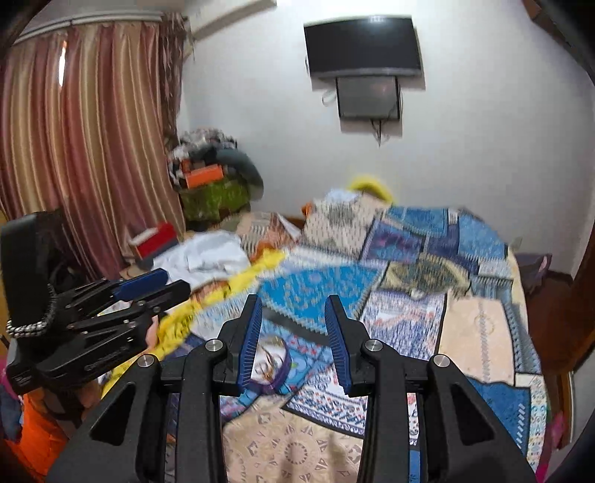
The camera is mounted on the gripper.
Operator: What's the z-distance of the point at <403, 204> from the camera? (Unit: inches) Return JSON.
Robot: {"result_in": 57.0}
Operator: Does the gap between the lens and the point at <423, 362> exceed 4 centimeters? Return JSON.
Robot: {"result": true}
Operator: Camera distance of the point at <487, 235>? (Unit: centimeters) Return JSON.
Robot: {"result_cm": 59.9}
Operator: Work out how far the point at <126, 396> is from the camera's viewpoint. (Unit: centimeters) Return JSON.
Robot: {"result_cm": 4.8}
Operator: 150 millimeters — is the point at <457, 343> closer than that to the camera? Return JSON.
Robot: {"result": false}
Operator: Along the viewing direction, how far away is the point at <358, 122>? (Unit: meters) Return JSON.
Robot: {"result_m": 1.318}
